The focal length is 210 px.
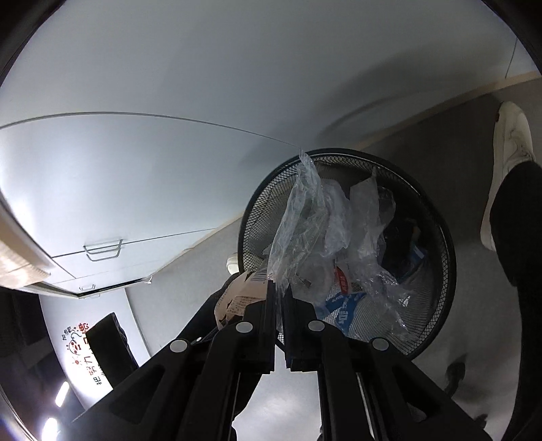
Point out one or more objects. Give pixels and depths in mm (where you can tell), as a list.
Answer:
- blue-white packet [342, 305]: 260 mm
- clear plastic wrapper [298, 217]

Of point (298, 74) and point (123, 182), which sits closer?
point (298, 74)

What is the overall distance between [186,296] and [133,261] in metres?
0.524

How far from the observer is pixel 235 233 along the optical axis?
707 mm

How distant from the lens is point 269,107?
0.172 metres

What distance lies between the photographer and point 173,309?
1.326m

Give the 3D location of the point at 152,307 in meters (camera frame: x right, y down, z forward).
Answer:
(-1.240, 0.770, 1.803)

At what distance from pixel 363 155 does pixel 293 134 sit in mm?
109

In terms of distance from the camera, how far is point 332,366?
54 mm

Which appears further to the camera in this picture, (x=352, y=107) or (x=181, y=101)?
(x=352, y=107)

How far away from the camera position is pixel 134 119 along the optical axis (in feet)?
0.387

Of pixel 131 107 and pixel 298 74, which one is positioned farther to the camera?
pixel 298 74

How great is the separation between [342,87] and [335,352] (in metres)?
0.215

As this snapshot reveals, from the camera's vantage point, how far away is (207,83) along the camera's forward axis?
0.117 m

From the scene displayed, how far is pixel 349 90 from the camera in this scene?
0.546 feet

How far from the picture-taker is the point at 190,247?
86.4 centimetres

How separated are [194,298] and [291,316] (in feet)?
3.575

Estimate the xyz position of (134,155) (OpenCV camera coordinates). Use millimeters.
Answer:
(-134, -75, 160)
